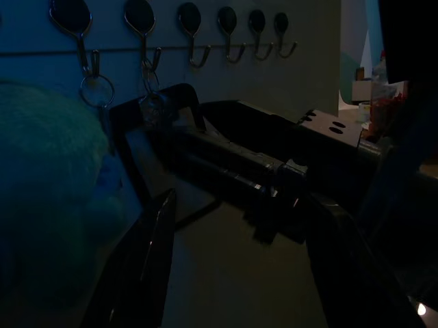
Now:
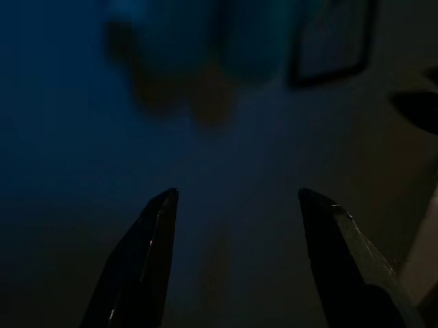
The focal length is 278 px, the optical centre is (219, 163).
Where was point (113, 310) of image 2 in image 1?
on the gripper
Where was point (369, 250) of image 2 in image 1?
on the gripper
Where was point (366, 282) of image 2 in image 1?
on the gripper
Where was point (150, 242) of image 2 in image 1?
on the gripper
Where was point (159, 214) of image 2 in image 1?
on the gripper
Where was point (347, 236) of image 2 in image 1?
on the gripper
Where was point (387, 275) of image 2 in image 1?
on the gripper
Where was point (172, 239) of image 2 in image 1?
on the gripper
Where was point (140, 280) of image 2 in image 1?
on the gripper
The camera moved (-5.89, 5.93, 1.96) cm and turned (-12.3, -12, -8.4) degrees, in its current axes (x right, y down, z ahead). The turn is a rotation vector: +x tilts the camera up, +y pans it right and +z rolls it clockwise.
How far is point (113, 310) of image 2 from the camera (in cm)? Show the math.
Match in image 1: it moves with the camera, so can't triangulate
Estimated depth ~ 6.0 cm
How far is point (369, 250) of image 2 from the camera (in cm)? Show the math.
Match in image 1: it moves with the camera, so can't triangulate
Estimated depth ~ 7.0 cm
